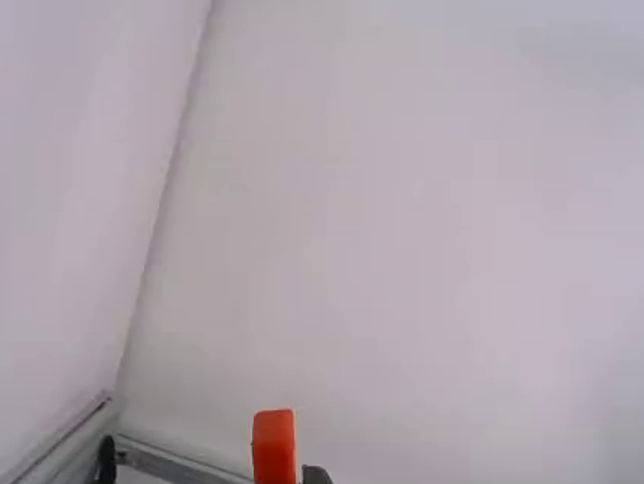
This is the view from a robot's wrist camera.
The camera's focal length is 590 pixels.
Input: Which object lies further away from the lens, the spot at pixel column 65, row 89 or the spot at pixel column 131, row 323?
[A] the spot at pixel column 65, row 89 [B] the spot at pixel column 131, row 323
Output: [B] the spot at pixel column 131, row 323
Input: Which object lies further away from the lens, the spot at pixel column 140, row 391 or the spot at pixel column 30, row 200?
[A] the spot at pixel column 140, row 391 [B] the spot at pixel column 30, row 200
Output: [A] the spot at pixel column 140, row 391
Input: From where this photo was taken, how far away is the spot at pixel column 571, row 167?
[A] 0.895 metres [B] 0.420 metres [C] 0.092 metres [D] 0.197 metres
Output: [A] 0.895 metres
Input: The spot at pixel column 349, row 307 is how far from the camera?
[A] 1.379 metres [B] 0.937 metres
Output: [B] 0.937 metres
